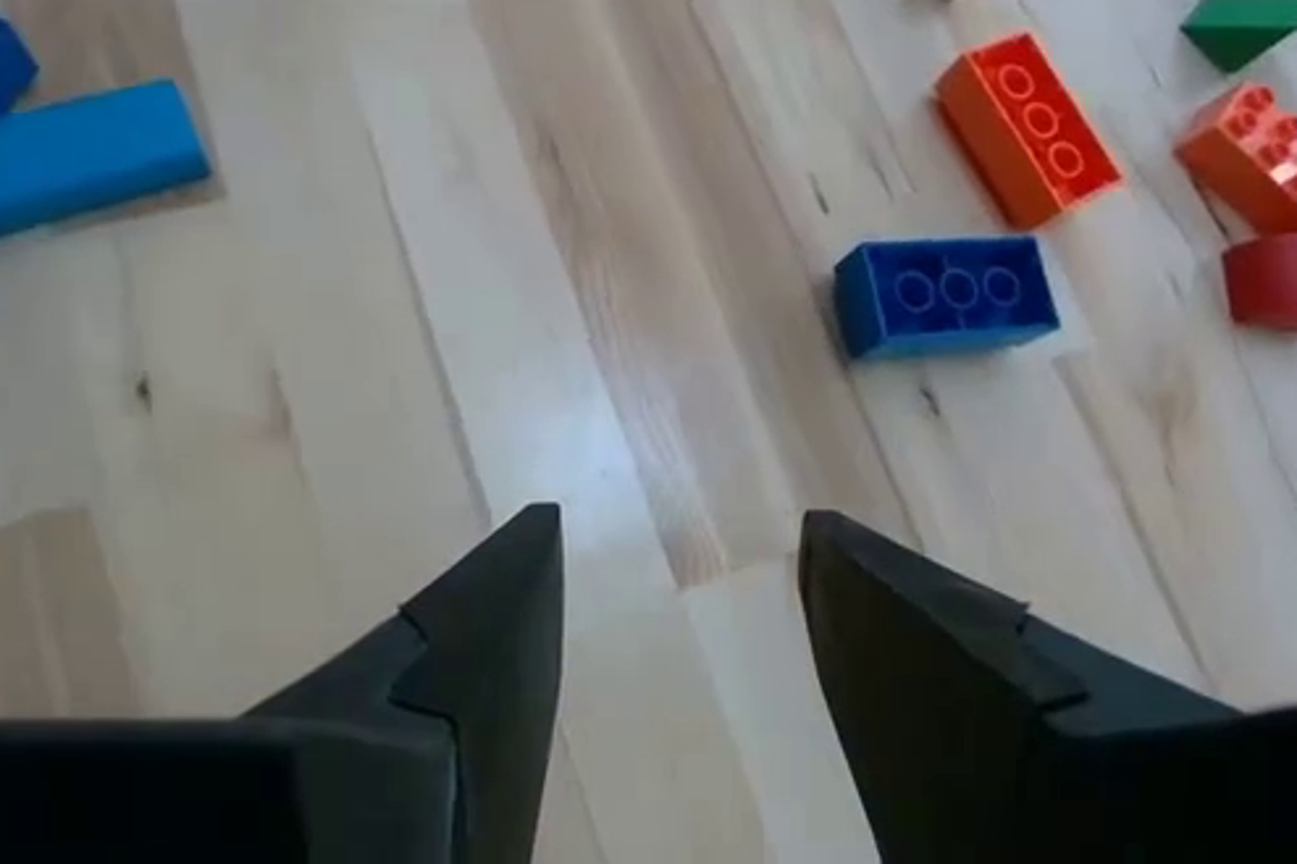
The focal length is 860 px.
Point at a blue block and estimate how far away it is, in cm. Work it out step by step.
Position in the image: (38, 166)
Edge pixels: (24, 114), (51, 218)
Apparent size = sqrt((51 - 24)^2 + (218 - 114)^2) = 107 px
Real size ≈ 2.8 cm
Distance from the camera = focal length * real size / apparent size = 860 * 2.8 / 107 = 22.5 cm
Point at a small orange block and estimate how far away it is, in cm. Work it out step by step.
Position in the image: (1043, 158)
Edge pixels: (974, 52), (1070, 206)
Apparent size = sqrt((1070 - 974)^2 + (206 - 52)^2) = 181 px
Real size ≈ 6.3 cm
Distance from the camera = focal length * real size / apparent size = 860 * 6.3 / 181 = 29.9 cm
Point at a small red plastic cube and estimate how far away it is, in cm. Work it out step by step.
Position in the image: (1282, 269)
Edge pixels: (1285, 235), (1285, 329)
Apparent size = 329 - 235 = 94 px
Real size ≈ 3.4 cm
Distance from the camera = focal length * real size / apparent size = 860 * 3.4 / 94 = 31.1 cm
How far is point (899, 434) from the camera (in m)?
0.27
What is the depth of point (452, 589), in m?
0.08
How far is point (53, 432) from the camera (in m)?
0.22
